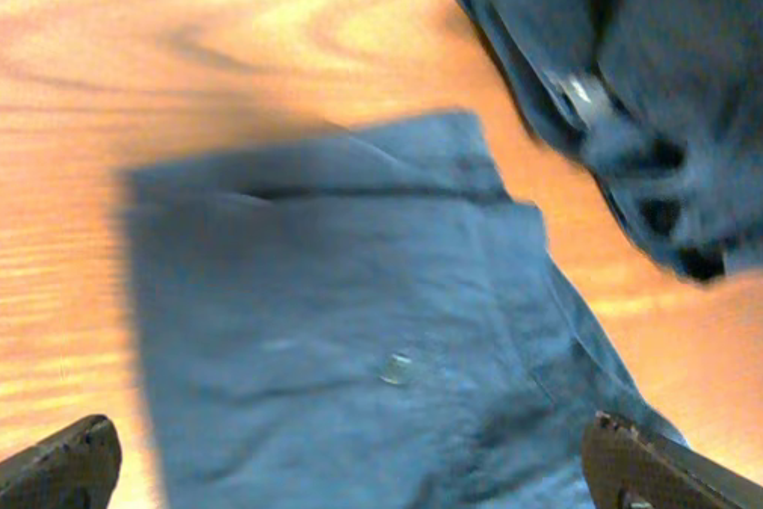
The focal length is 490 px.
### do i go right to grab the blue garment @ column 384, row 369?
yes

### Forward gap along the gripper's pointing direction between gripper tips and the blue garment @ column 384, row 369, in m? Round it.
0.13 m

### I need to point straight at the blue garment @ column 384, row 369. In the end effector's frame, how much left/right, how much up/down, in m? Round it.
right: 0.02 m, then down: 0.09 m

